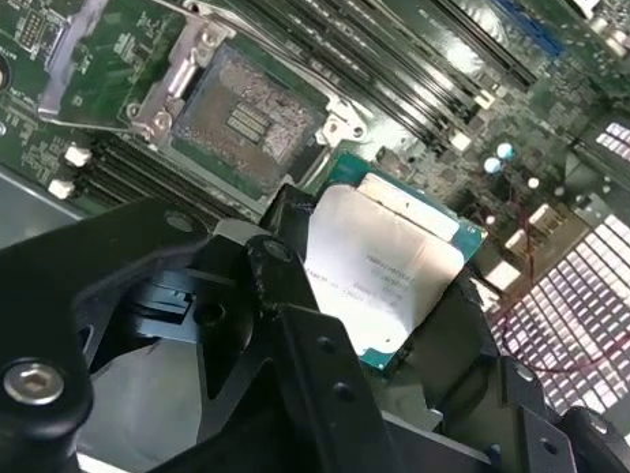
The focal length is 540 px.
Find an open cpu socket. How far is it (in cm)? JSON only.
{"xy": [244, 115], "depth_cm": 26.7}
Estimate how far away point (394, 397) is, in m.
0.298
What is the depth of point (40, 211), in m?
0.271
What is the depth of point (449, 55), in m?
0.258
